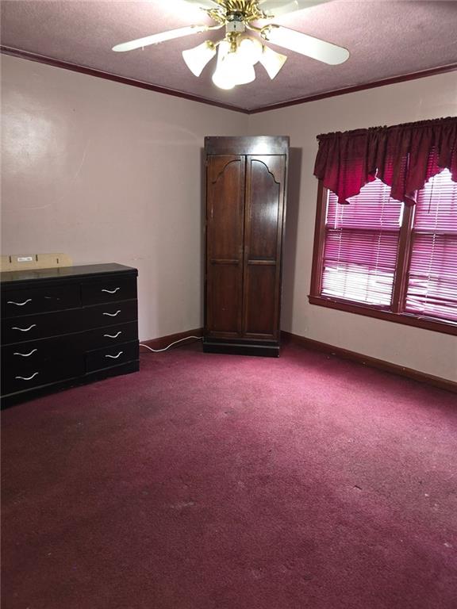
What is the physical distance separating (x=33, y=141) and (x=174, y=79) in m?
1.29

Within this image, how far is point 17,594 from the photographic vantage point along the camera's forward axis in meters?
1.48

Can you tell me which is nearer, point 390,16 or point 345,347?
point 390,16

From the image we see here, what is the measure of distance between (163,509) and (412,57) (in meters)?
3.27

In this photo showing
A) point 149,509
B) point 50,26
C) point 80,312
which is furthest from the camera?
point 80,312

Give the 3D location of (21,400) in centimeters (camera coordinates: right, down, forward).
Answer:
(-149, 69, 283)

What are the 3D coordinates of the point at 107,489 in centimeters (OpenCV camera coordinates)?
(-62, 95, 203)

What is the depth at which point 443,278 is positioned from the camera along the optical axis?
319 cm

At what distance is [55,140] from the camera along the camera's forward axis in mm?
3125

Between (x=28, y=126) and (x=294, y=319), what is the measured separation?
305 cm

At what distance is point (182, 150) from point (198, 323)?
6.00 feet

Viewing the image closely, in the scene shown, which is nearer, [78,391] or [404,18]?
[404,18]

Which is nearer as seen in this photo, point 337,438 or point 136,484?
point 136,484

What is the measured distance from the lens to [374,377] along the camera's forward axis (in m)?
3.48

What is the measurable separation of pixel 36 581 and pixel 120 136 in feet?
10.6

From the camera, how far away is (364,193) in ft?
11.7

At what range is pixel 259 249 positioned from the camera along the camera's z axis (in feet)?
12.3

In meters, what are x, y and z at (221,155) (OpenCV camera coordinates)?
(-0.06, -1.37, 3.62)

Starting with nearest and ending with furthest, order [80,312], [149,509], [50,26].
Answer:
1. [149,509]
2. [50,26]
3. [80,312]

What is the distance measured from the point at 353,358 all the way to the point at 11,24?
3.69 m

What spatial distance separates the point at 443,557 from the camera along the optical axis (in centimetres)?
168

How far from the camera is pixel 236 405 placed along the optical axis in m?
2.92

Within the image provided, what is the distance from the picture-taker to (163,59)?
9.60ft
